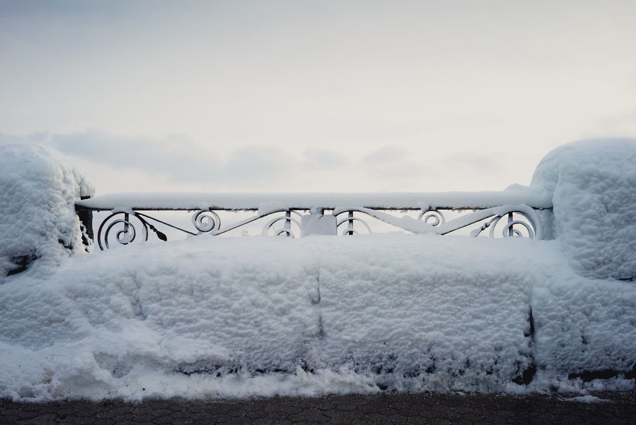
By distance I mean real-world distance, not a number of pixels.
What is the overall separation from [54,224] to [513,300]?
292 cm

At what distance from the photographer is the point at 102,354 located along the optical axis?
2516 millimetres

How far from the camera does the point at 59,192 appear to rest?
2834 millimetres

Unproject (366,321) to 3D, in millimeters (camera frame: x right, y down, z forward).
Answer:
(282, 639, 2547)

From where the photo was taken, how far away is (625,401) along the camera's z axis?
250cm

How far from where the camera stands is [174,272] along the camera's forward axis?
261cm

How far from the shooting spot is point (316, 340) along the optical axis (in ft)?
8.38

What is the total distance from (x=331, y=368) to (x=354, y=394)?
191mm

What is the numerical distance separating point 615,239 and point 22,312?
3669 mm

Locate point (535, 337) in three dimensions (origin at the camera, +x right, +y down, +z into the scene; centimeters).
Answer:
(132, 75, 262)

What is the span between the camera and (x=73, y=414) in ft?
7.46

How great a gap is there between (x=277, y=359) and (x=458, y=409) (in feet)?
3.39

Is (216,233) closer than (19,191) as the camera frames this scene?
No

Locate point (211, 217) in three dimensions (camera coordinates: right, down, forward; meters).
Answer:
(-0.79, 0.03, 3.24)

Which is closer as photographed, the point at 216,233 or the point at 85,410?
the point at 85,410

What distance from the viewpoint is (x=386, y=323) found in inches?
100

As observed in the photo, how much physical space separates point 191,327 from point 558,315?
2.20 metres

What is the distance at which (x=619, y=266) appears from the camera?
8.76ft

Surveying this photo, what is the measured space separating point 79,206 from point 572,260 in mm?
3331

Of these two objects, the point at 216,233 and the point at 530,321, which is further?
the point at 216,233

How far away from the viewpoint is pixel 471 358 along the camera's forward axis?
254cm
